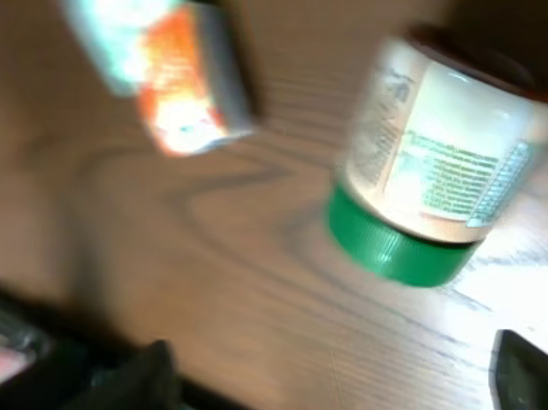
How far should the hand move laterally to line up with the bottle at 445,153? Answer in m. right 0.039
Relative to the claw's center line in the wrist camera, how far up or down is the bottle at 445,153? Answer in m. up 0.024
